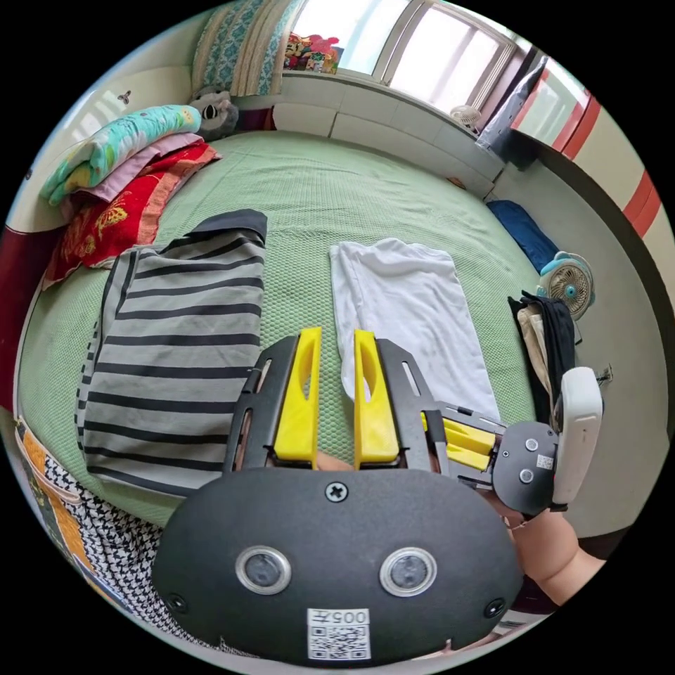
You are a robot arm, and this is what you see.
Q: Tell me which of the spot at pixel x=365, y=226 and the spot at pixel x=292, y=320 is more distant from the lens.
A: The spot at pixel x=365, y=226 lies farther out.
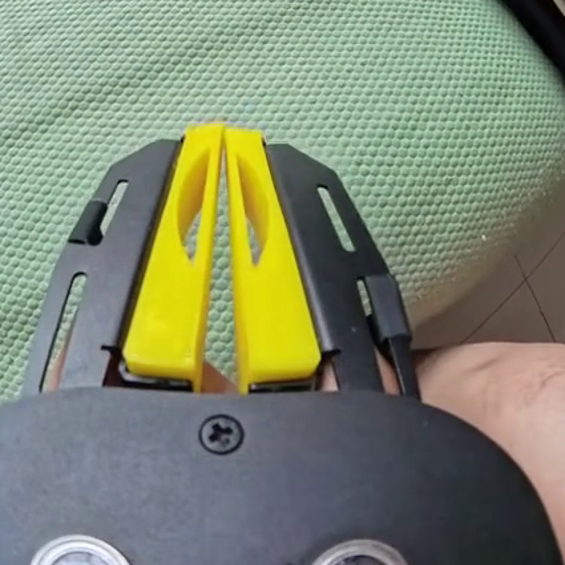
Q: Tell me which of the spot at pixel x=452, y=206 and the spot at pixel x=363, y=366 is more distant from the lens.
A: The spot at pixel x=452, y=206 lies farther out.
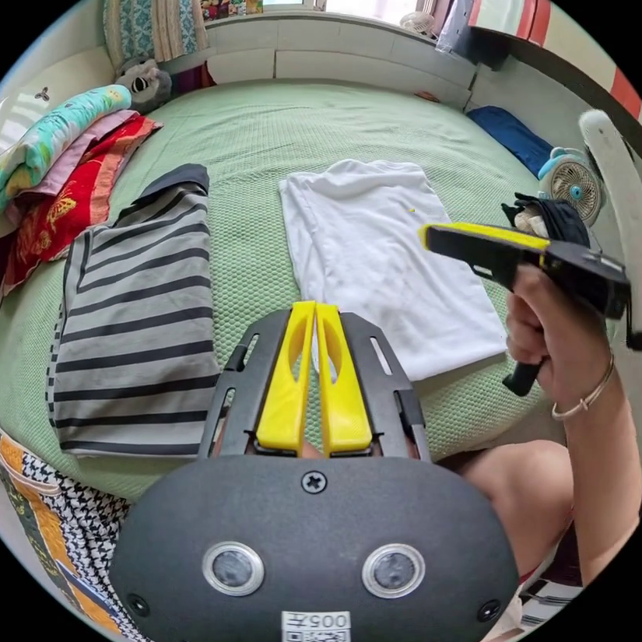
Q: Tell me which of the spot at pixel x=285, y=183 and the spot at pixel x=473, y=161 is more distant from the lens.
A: The spot at pixel x=473, y=161 lies farther out.
